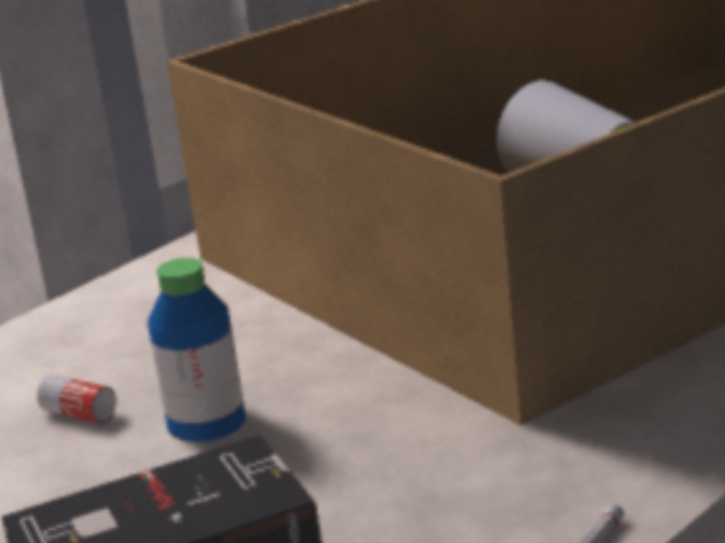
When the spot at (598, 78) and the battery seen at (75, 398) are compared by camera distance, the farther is the spot at (598, 78).
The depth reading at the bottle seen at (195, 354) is 108 centimetres.
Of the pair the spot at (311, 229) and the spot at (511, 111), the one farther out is the spot at (511, 111).
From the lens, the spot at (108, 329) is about 128 centimetres away.
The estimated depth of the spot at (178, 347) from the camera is 107 centimetres.
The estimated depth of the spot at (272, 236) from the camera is 126 centimetres.
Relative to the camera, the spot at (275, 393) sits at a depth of 115 centimetres.
